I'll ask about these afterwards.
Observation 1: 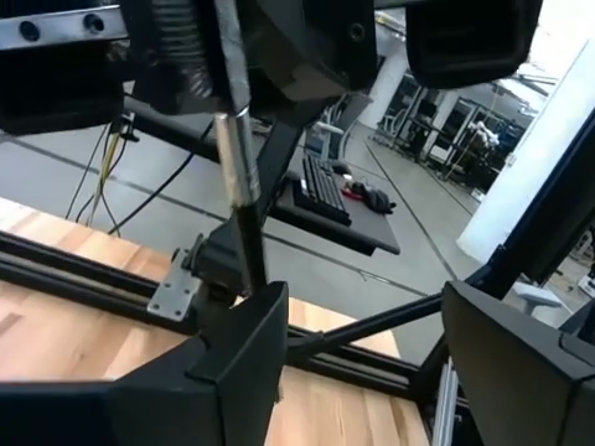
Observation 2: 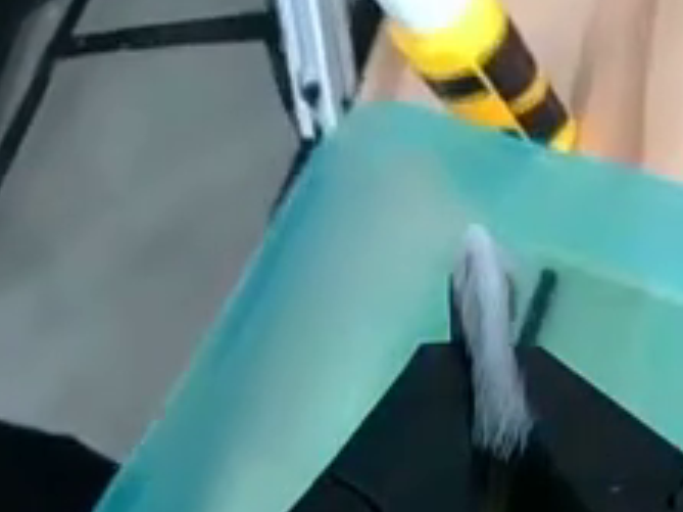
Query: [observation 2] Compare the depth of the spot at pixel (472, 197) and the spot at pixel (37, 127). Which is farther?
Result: The spot at pixel (37, 127).
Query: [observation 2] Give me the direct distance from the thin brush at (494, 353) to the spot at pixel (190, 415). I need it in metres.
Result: 0.21 meters.
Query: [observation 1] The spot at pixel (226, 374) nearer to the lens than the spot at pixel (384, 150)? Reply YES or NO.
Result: YES.
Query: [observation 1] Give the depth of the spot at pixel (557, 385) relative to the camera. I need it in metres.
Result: 0.06 meters.
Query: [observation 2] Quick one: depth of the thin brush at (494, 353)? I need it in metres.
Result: 0.10 meters.
